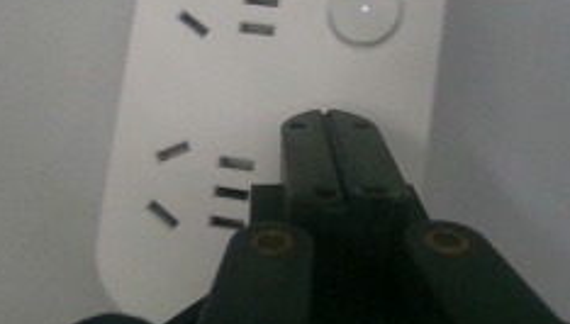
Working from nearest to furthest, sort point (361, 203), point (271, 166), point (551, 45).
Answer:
point (361, 203) < point (271, 166) < point (551, 45)

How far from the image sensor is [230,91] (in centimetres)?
11.2

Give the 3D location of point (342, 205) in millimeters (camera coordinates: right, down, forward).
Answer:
(8, 6, 74)

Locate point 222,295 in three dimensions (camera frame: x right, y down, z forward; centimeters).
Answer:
(-0.7, 1.6, 6.4)

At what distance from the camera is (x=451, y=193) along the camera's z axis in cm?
13.8

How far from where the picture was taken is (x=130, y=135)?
0.376 feet

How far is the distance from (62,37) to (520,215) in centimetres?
13.4

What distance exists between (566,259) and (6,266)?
0.150 metres

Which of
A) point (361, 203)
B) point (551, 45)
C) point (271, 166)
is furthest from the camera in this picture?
point (551, 45)

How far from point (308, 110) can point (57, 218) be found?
0.083m

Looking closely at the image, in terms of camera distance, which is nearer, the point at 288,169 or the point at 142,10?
the point at 288,169

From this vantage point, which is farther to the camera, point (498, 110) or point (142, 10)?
point (498, 110)

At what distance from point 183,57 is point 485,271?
0.247ft

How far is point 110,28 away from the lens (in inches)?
5.77

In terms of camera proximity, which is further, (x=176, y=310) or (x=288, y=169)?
(x=176, y=310)

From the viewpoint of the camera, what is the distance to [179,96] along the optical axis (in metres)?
0.113

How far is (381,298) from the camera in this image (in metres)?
0.078

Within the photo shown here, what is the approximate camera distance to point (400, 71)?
0.108 metres

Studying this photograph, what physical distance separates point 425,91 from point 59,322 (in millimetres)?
115

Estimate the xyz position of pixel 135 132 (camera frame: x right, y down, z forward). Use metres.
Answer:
(-0.033, -0.006, 0.115)

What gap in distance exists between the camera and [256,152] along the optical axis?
0.111m

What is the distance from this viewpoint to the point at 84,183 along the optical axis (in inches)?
5.79
